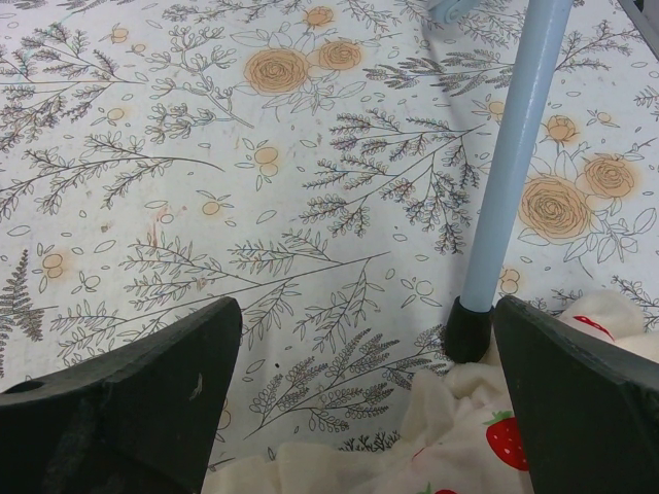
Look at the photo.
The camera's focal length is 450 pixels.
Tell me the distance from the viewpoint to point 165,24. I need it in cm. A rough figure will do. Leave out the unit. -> 30
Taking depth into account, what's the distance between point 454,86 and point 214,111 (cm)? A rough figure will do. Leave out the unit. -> 14
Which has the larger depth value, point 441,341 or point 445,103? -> point 445,103
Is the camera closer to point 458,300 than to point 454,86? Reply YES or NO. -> YES.
